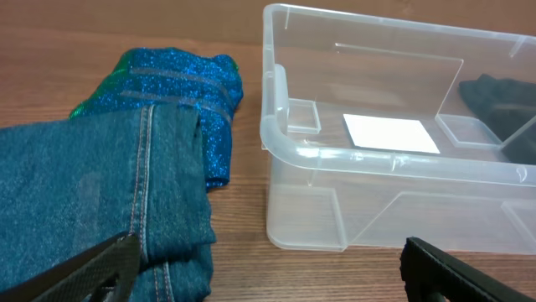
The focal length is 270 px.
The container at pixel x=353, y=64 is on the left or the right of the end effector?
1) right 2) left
1
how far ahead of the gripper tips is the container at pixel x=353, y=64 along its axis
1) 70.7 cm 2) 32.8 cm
2
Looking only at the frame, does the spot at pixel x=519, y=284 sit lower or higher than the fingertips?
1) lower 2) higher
1
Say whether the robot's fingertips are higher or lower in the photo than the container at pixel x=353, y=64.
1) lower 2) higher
1
